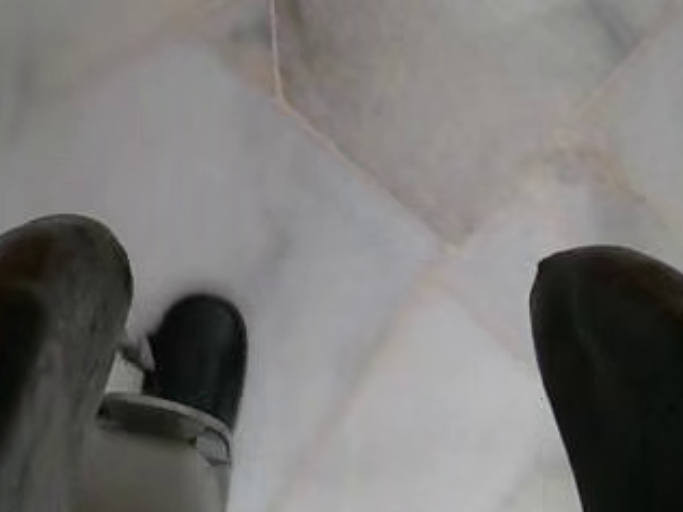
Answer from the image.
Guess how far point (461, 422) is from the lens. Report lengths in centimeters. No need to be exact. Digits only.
67
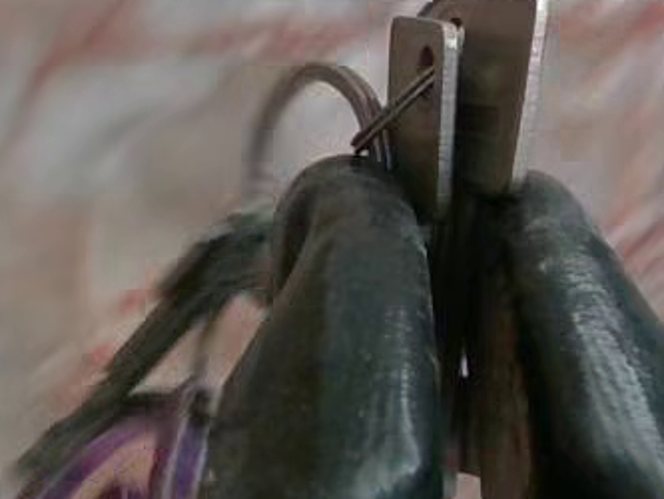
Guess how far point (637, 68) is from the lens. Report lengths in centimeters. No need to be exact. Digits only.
39
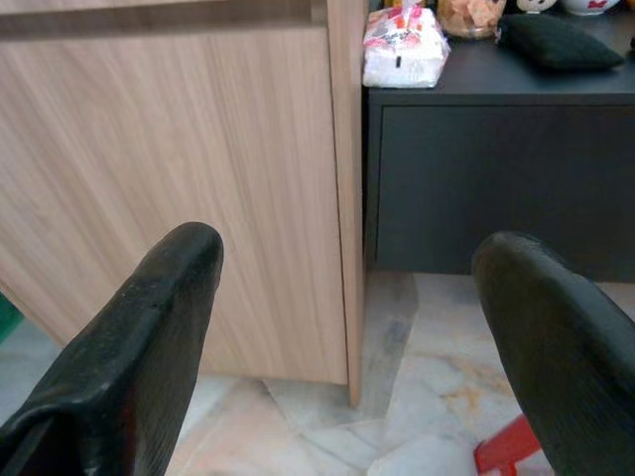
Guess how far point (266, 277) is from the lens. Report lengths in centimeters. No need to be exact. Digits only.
55
